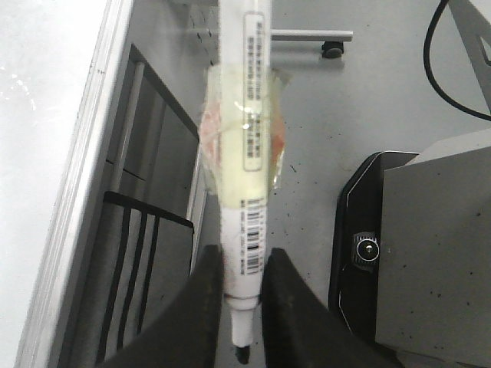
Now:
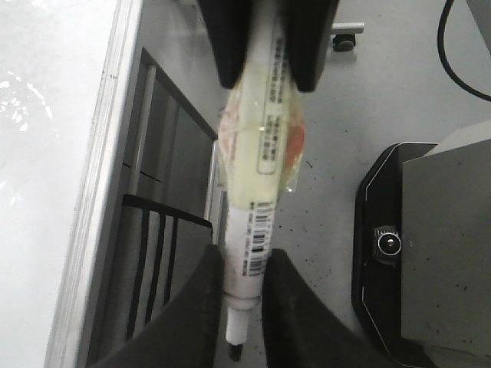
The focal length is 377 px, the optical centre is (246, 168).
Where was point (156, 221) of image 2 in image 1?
[137, 220]
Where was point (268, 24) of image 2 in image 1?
moved
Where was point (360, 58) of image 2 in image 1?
[347, 66]
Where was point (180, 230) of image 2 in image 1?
[161, 229]
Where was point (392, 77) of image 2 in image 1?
[377, 87]
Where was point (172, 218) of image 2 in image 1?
[153, 217]
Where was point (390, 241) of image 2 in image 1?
[369, 247]
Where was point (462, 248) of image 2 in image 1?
[438, 257]
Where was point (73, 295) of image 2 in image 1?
[49, 291]
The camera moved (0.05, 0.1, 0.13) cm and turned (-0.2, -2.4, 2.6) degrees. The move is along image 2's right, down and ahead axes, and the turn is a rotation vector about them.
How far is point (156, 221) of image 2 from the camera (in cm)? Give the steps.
Match in image 1: (137, 220)
Lens distortion: small
Corrected for the turn = (137, 220) rotated by (0.2, 2.4, -2.6) degrees = (156, 223)
Disparity in y = 223 - 221 = 2 px, too small to triangulate
Depth: about 43.6 cm
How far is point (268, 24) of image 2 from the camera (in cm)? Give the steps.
Match in image 1: it moved, so can't triangulate
Depth: about 9.9 cm
